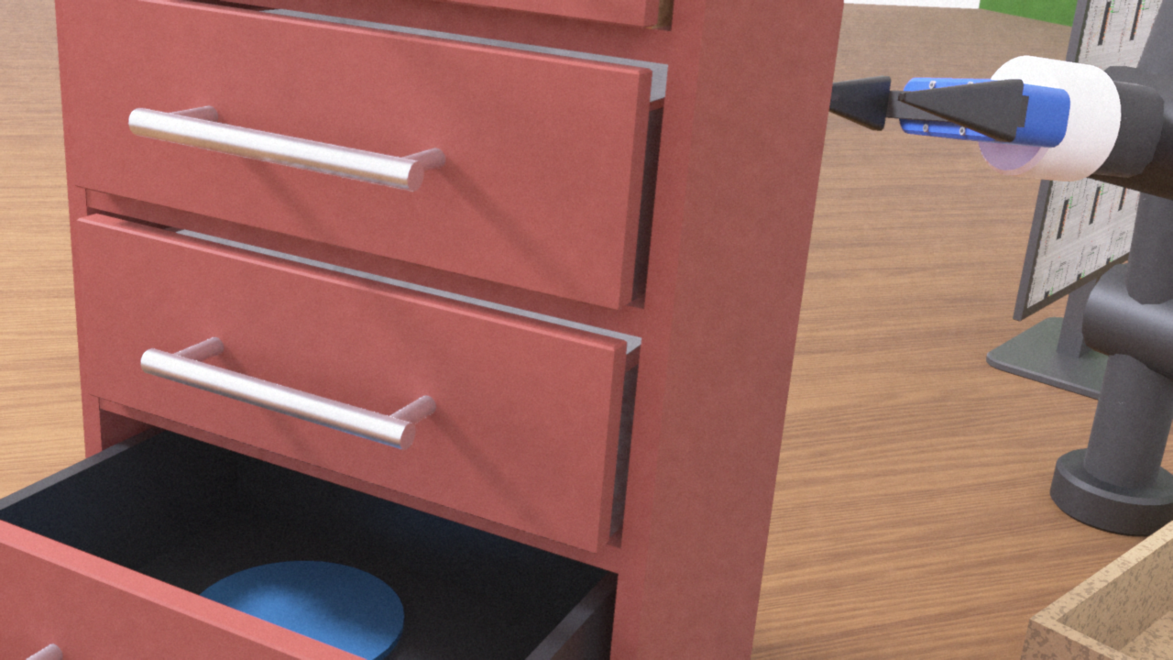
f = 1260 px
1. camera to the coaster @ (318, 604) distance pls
624 millimetres or so.
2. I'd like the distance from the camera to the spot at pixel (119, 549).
About 633 millimetres.
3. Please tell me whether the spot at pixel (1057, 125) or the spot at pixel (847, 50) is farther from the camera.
Looks like the spot at pixel (847, 50).
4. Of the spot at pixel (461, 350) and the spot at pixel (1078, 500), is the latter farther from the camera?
Yep
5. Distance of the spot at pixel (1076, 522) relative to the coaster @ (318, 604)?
Around 677 millimetres.
